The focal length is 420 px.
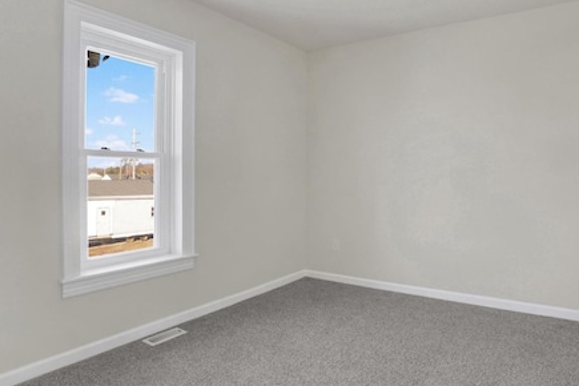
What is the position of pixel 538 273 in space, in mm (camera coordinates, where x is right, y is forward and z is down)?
(2122, 3464, 687)

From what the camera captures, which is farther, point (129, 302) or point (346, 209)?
point (346, 209)

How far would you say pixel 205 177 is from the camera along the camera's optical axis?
12.2ft

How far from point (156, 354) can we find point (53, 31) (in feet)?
7.04

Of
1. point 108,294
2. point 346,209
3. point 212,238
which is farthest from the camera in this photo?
point 346,209

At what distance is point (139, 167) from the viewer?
3.42m

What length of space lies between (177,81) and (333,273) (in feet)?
8.57

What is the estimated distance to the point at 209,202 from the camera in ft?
12.4

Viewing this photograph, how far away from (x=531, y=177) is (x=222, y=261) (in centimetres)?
281

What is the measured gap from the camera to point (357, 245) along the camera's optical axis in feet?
15.0

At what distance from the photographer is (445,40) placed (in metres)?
3.82

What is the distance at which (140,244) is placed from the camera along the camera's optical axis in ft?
11.4

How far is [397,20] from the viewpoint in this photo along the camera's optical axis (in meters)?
3.72

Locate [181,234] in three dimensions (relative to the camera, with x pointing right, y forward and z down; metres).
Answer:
(-0.86, 3.57, 0.33)

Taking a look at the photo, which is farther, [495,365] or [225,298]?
[225,298]

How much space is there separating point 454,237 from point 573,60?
5.99 feet

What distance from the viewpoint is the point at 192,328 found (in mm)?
3444

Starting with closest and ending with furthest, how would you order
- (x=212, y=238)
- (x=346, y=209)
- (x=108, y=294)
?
(x=108, y=294)
(x=212, y=238)
(x=346, y=209)

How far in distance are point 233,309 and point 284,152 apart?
168 cm

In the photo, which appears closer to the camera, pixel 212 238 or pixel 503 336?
pixel 503 336

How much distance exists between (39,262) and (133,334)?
0.87 metres

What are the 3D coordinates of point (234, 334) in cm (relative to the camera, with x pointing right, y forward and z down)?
(-39, 328, 104)

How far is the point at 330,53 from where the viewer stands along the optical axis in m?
4.65
